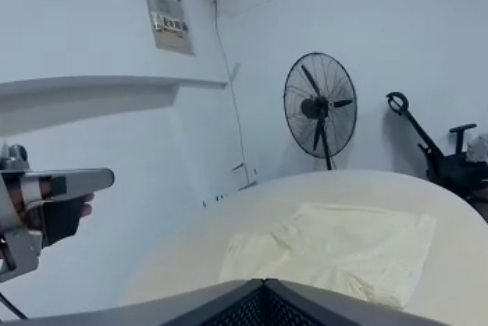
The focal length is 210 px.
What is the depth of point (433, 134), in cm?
156.6
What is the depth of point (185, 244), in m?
0.632
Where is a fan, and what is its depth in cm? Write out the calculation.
Location: (320, 95)
Endpoints: (320, 53), (320, 156)
Apparent span = 156 - 53 = 103 px
True span ≈ 76.0 cm
Depth = focal length × true span / apparent span = 210 × 76.0 / 103 = 155.0 cm
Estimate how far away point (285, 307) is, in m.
0.078
